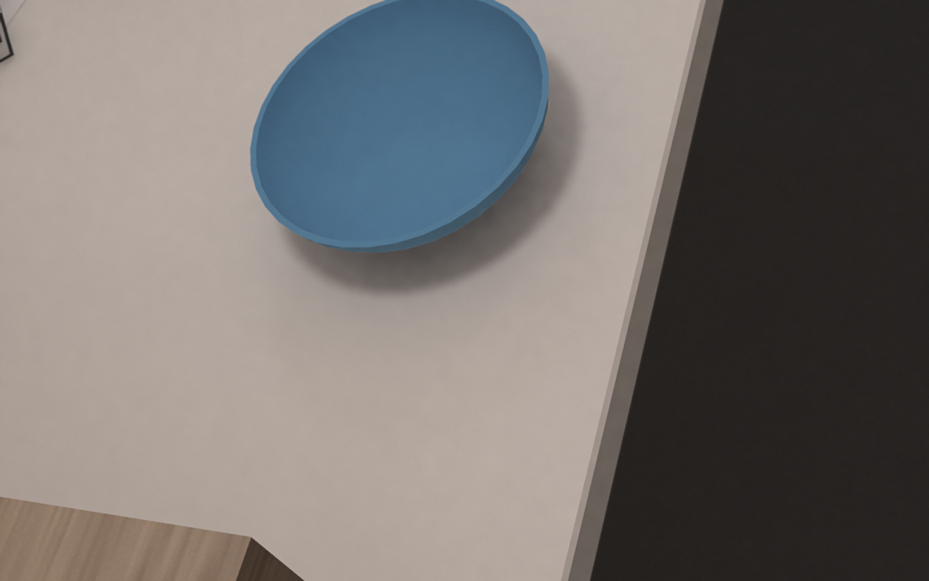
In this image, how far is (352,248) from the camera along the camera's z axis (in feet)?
1.930

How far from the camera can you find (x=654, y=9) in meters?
0.649

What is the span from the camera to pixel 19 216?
0.720 m

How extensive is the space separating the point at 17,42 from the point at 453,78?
0.960ft

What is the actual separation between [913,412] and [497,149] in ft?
2.129

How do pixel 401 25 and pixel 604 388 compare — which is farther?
pixel 401 25

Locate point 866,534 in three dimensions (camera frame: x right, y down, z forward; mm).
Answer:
(322, 196, 1106)

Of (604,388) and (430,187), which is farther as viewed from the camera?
(430,187)

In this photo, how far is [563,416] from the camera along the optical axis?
0.552 metres

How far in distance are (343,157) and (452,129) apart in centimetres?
5.5

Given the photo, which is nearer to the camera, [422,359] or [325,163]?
[422,359]

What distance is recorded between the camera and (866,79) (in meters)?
1.335

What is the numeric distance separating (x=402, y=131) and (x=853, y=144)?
0.760m

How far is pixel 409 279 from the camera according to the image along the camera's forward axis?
61.3 centimetres

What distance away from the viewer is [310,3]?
2.398 ft

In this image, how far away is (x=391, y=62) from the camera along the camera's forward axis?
0.668 m

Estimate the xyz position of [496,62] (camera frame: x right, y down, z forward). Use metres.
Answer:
(0.015, -0.106, 0.645)
